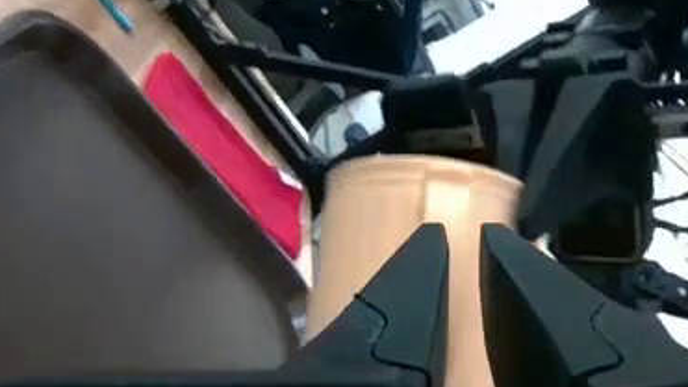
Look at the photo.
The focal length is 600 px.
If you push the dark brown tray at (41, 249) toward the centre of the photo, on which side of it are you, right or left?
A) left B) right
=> A) left
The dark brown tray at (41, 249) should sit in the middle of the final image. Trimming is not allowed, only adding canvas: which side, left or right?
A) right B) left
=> B) left
